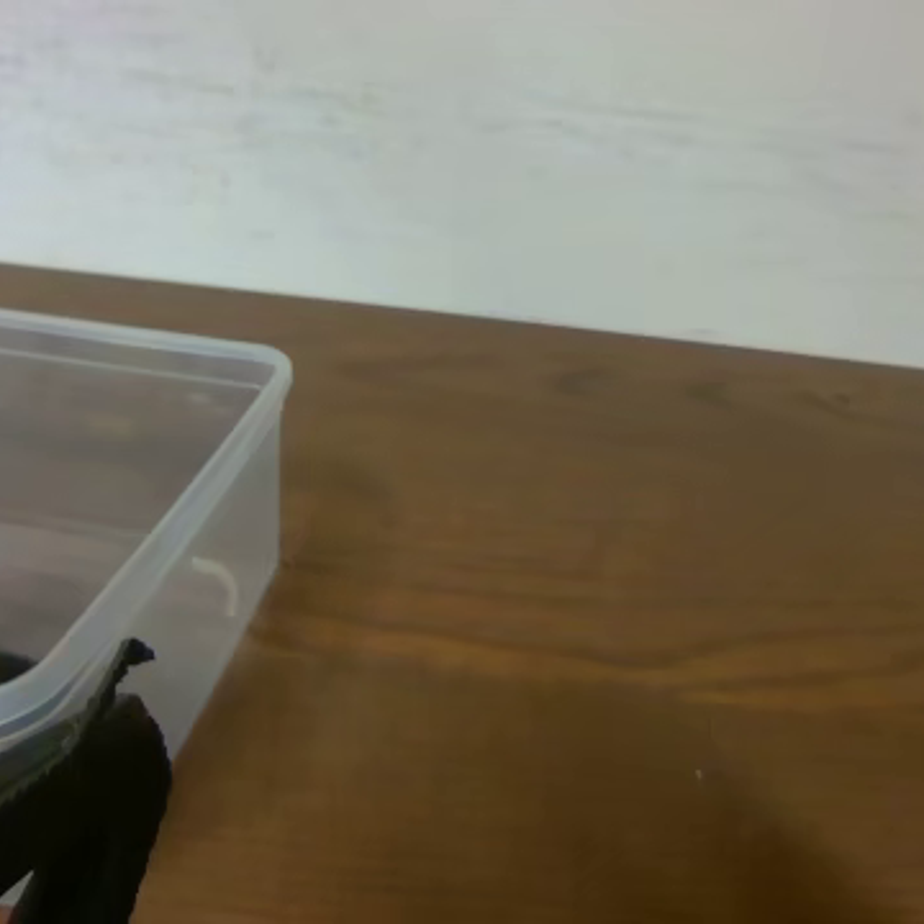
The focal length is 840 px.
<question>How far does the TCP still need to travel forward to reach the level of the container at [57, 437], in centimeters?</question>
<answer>Still 23.8 cm.</answer>
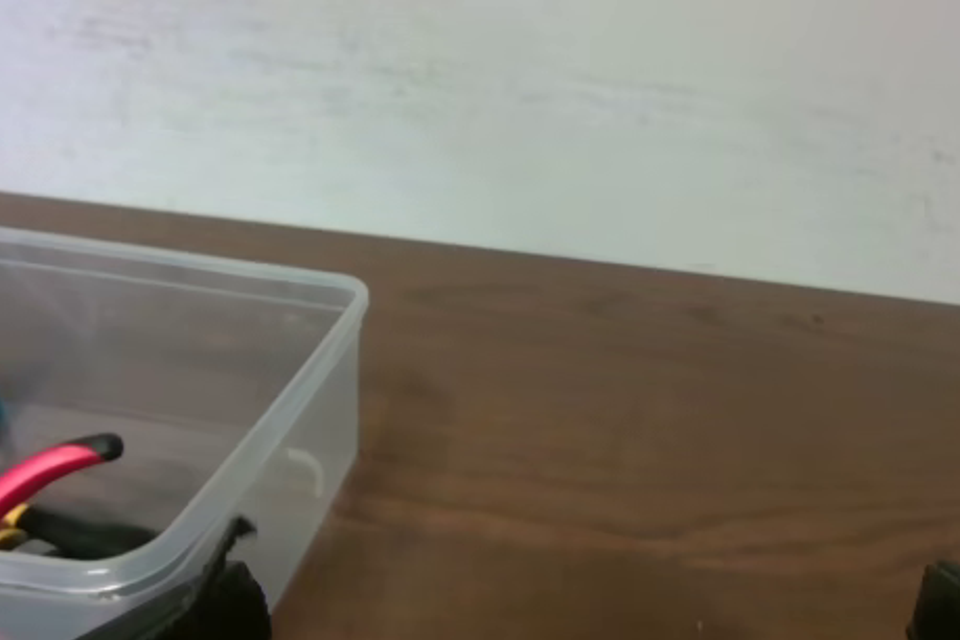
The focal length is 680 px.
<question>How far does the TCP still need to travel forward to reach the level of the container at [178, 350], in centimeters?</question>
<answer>Still 23.8 cm.</answer>
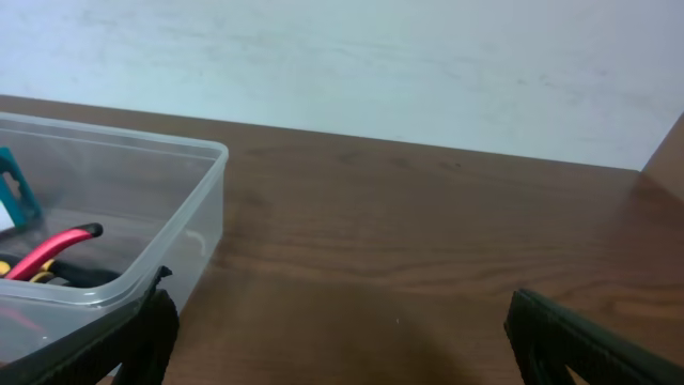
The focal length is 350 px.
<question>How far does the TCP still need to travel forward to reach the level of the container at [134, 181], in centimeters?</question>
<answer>Still 23.8 cm.</answer>
